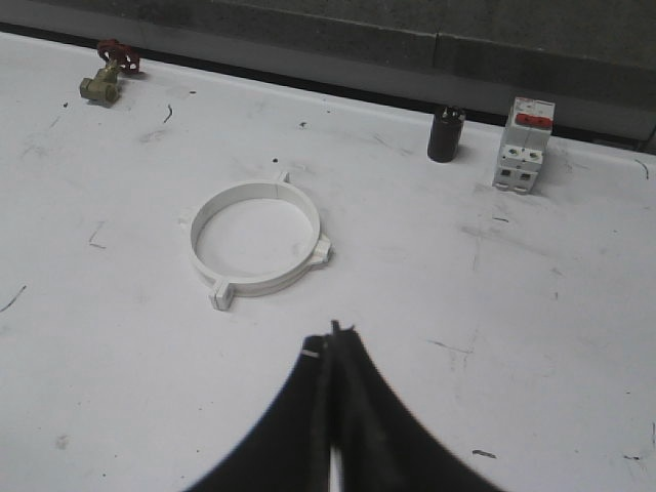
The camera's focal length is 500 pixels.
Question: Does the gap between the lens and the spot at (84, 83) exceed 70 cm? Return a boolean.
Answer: False

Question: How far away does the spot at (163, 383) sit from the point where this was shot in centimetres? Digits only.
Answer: 37.9

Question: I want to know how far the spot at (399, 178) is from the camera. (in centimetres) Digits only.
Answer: 50.8

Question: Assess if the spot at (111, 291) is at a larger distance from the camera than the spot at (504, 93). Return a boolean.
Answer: False

